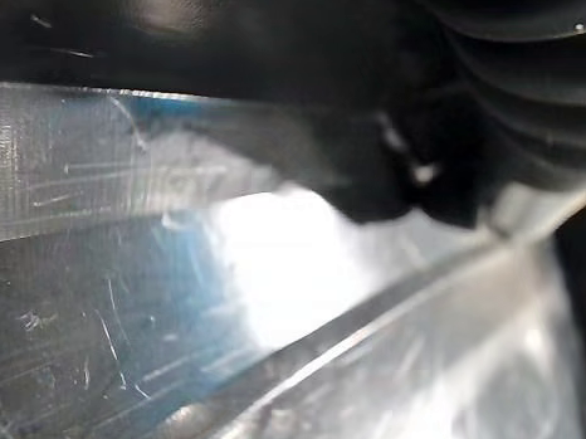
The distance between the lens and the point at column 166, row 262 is 6.9 cm.
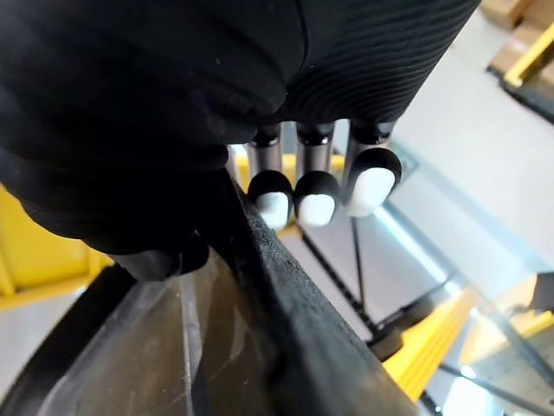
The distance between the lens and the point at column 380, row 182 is 11.5 cm.
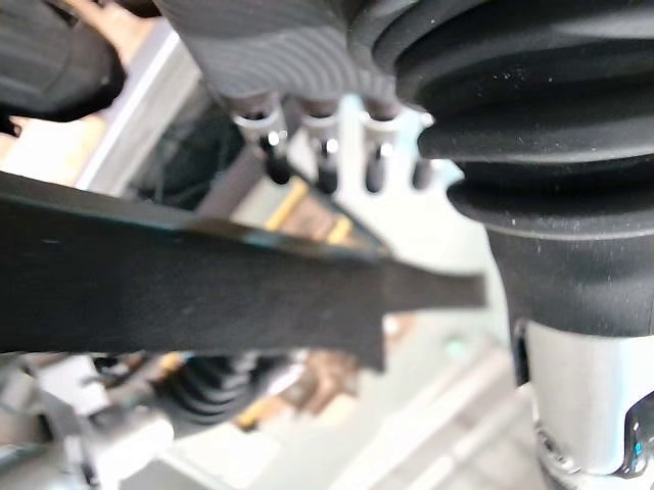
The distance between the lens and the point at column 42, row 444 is 21.8 cm.
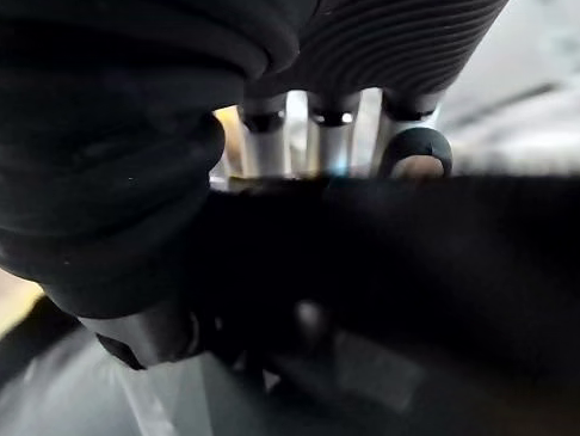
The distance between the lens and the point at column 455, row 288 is 7.5 cm.
